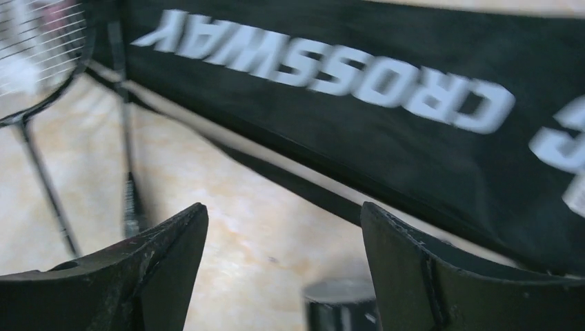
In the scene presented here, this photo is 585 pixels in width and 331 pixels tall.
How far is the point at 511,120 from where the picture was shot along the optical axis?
0.866 ft

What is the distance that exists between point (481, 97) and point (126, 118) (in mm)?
362

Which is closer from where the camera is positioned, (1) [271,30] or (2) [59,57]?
(1) [271,30]

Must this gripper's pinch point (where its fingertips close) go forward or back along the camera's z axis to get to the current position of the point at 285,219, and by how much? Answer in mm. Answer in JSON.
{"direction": "forward", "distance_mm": 146}

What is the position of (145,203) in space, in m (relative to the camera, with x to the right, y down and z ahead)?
(-0.154, 0.038, 0.310)

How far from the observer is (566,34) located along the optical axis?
264 millimetres

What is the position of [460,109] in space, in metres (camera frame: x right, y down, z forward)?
(0.153, -0.053, 0.271)

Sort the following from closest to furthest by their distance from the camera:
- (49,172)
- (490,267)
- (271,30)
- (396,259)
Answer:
(490,267), (396,259), (271,30), (49,172)

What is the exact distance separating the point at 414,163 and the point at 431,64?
95 mm

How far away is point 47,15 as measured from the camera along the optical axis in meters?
0.33

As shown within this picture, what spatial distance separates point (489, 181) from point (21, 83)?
48.9 centimetres

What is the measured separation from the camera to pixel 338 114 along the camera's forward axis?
0.29 meters

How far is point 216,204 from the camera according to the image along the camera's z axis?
1.001ft

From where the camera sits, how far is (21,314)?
1.94 inches

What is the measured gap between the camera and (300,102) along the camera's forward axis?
30.0 centimetres

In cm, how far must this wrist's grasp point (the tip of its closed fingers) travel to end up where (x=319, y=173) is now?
14.9

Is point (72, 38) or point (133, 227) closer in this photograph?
point (133, 227)

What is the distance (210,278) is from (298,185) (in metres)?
0.13

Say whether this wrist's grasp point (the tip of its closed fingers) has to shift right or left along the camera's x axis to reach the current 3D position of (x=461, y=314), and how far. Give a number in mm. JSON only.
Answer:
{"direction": "right", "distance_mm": 40}

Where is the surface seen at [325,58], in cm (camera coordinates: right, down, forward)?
(3.3, -10.7, 29.4)

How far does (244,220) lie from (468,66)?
259mm

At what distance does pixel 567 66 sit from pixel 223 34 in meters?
0.33

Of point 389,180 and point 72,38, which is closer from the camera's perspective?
point 389,180

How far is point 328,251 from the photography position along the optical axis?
286 mm

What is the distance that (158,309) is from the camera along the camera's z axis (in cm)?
9.2

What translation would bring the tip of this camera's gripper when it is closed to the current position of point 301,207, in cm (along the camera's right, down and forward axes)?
(1.2, 1.9, 14.5)

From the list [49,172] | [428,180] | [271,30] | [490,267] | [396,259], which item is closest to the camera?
[490,267]
